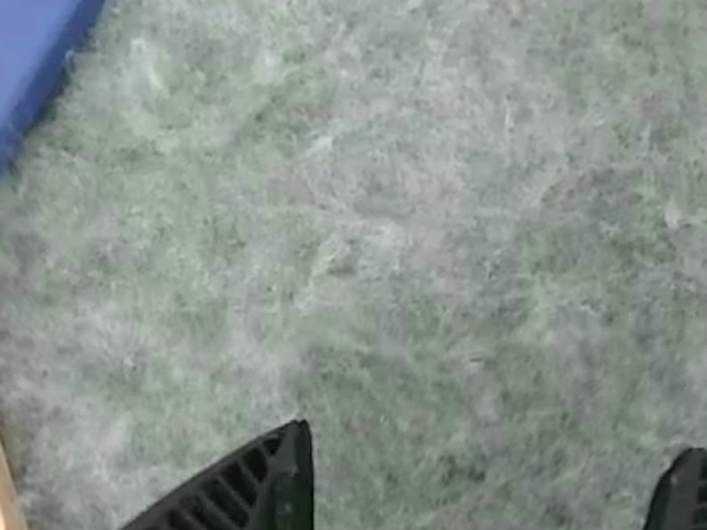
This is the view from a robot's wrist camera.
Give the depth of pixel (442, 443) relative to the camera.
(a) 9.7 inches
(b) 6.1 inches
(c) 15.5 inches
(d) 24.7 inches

(b) 6.1 inches

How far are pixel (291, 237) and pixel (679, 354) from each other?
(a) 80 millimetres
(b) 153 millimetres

(a) 80 millimetres

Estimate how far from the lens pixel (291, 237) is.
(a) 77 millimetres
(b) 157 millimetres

(b) 157 millimetres

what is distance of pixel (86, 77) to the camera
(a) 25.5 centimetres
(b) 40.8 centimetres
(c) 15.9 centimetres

(c) 15.9 centimetres

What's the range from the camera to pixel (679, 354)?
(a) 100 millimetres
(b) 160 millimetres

(b) 160 millimetres

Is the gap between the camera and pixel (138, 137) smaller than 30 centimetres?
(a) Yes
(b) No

(a) Yes

